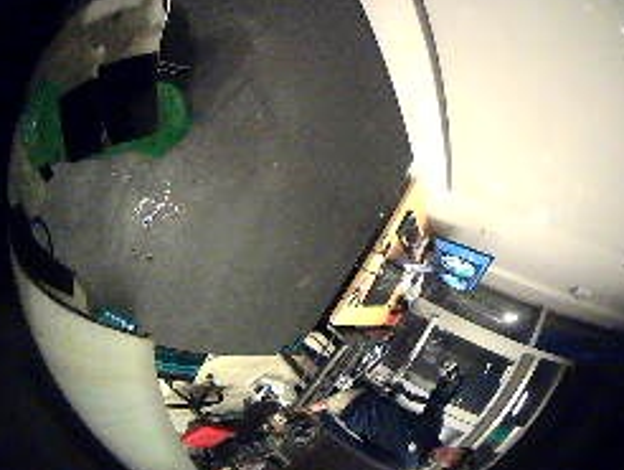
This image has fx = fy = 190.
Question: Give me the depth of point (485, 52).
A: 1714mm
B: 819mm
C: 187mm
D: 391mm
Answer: C

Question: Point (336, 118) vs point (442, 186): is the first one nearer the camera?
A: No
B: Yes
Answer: B

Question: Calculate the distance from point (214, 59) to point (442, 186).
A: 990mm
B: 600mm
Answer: A

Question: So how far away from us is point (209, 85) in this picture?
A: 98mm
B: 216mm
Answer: B

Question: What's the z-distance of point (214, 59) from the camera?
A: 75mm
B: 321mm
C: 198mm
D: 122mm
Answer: C

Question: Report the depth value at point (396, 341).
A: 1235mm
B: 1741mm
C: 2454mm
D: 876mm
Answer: C

